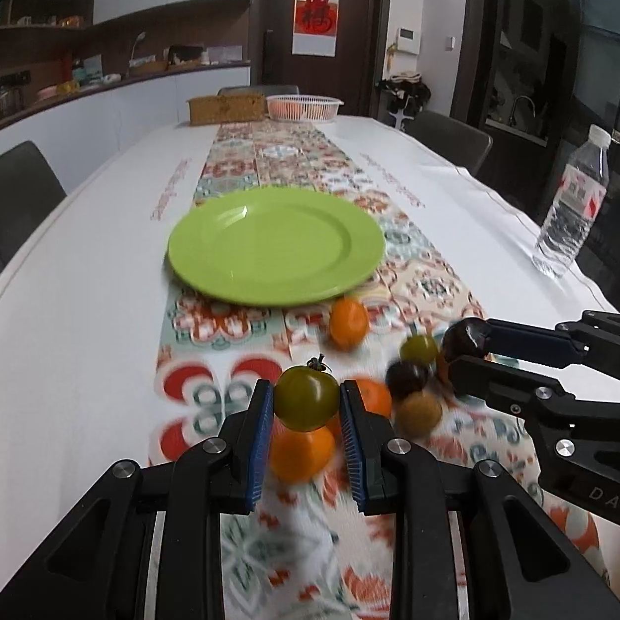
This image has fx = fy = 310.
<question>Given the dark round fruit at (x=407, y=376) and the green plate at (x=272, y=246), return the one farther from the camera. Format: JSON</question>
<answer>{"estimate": "green plate"}</answer>
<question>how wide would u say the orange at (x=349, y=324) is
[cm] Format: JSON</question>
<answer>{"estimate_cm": 2.9}</answer>
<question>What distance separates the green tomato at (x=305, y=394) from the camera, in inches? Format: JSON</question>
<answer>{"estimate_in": 4.7}</answer>
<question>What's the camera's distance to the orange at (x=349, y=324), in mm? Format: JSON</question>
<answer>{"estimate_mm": 211}</answer>
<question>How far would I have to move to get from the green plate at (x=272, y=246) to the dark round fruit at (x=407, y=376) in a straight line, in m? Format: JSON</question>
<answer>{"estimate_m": 0.191}</answer>
